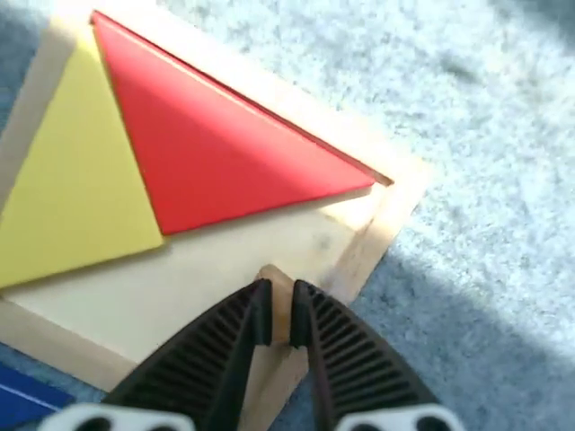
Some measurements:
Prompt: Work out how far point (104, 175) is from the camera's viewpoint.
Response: About 0.125 m

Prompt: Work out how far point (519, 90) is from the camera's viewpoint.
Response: About 0.127 m

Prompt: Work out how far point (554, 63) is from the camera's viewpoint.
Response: About 0.126 m

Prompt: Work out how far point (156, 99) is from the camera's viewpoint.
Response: About 0.120 m

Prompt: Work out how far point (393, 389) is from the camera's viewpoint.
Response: About 0.084 m

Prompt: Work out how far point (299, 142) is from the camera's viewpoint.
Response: About 0.122 m

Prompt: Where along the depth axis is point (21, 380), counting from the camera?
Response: About 0.146 m

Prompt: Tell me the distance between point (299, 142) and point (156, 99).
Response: About 0.044 m

